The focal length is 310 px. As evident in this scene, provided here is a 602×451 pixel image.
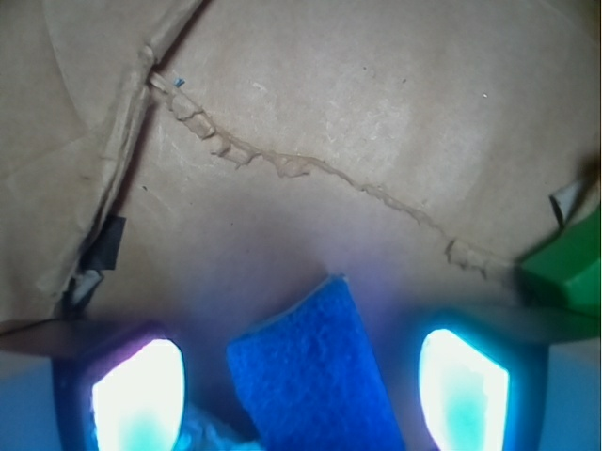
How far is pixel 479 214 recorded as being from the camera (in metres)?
0.078

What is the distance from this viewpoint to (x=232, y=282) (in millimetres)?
79

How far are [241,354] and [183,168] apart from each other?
0.152 ft

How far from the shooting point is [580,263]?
61 millimetres

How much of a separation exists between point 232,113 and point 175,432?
80mm

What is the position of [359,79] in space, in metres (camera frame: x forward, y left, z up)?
(0.075, -0.018, 0.037)

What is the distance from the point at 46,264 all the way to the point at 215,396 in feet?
0.186

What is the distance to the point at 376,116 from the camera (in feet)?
0.249

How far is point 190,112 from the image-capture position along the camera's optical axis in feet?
0.246

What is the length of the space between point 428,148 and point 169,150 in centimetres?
6.5

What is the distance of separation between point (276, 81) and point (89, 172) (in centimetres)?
5.2

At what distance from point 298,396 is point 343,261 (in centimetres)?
3.3

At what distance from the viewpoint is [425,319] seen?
80 mm

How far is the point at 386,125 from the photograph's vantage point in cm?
7.6

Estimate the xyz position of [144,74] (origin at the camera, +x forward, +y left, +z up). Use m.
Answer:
(0.074, 0.035, 0.038)

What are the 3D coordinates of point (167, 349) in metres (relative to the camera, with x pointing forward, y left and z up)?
(0.072, 0.028, -0.028)

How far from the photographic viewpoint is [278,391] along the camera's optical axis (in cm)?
6.5

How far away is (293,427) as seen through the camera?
65mm
